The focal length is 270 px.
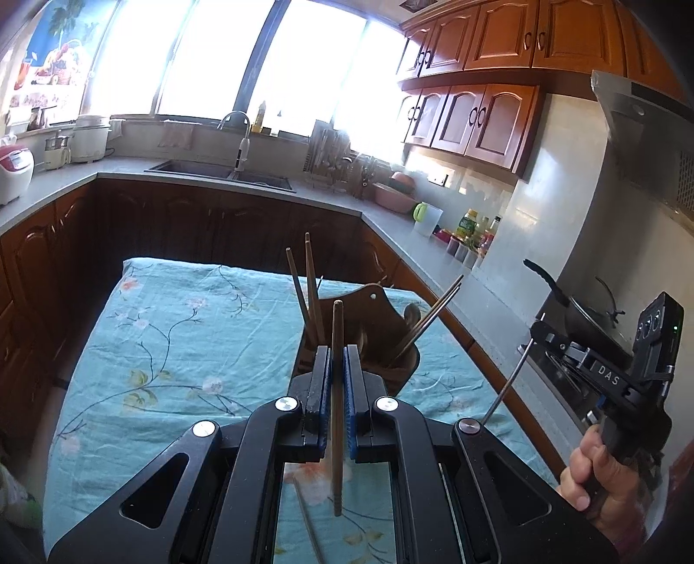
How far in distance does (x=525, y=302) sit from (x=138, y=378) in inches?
41.70

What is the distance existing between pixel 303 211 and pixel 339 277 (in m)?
0.418

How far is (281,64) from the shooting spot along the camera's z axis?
1.370 metres

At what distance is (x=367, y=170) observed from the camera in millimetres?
1608

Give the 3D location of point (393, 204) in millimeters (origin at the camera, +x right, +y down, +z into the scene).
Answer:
(384, -518, 1647)

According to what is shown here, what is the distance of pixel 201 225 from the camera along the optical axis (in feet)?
3.819

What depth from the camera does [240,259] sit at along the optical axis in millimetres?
1311

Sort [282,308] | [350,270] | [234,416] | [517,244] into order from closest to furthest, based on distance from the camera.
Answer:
[234,416] < [282,308] < [517,244] < [350,270]

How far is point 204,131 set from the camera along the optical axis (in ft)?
4.376

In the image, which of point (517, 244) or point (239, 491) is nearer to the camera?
point (239, 491)

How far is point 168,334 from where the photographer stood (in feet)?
1.226

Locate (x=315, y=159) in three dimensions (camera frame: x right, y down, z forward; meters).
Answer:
(-0.110, -0.747, 1.480)

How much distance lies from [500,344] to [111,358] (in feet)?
2.645

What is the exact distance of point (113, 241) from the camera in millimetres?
1035

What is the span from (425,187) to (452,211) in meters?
0.370

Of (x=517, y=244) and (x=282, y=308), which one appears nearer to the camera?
(x=282, y=308)

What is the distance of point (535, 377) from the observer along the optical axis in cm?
47.6

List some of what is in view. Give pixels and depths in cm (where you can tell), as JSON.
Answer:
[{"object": "metal chopstick", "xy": [508, 382]}, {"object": "teal floral cloth", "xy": [174, 339], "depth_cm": 37.0}, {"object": "wooden chopstick", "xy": [337, 391]}, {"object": "wok", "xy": [594, 317]}, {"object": "dark wooden utensil holder", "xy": [382, 334], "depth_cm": 35.2}]
